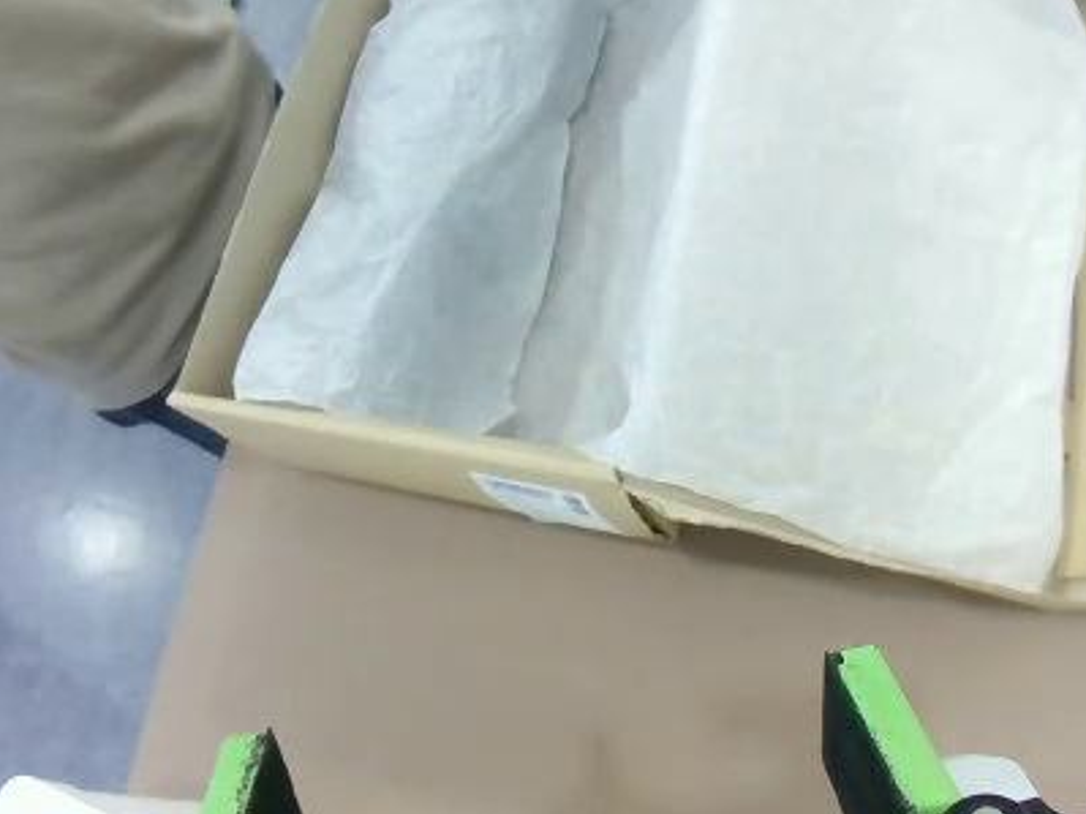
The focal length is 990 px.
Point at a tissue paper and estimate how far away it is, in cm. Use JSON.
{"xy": [406, 295], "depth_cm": 43.1}
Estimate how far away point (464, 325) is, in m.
0.476
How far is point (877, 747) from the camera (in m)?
0.107
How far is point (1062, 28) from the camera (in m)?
0.430
